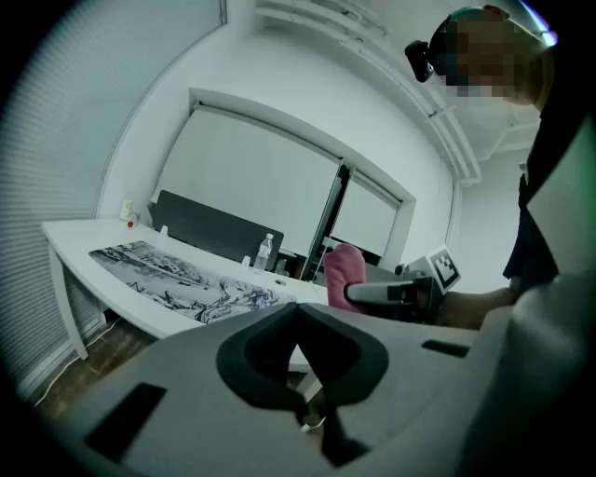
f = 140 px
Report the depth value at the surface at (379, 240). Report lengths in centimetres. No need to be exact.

about 135 centimetres

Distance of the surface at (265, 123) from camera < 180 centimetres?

yes

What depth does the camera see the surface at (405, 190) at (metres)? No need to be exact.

about 1.14 metres

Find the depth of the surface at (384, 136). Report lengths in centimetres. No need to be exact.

about 102 centimetres

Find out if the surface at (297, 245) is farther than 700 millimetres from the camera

yes

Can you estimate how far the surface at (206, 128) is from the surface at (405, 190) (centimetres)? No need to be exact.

about 180 centimetres

